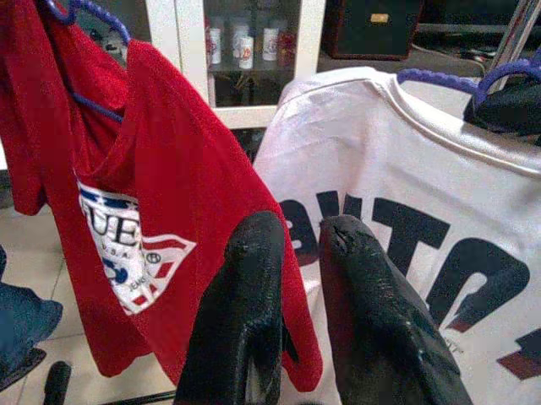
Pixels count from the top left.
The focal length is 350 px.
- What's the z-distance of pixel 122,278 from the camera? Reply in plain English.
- I'd estimate 405 mm.
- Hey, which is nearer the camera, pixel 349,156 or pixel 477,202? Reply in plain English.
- It's pixel 477,202.
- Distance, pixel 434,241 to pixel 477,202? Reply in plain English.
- The distance is about 50 mm.
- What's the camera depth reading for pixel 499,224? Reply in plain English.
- Somewhere near 263 mm.
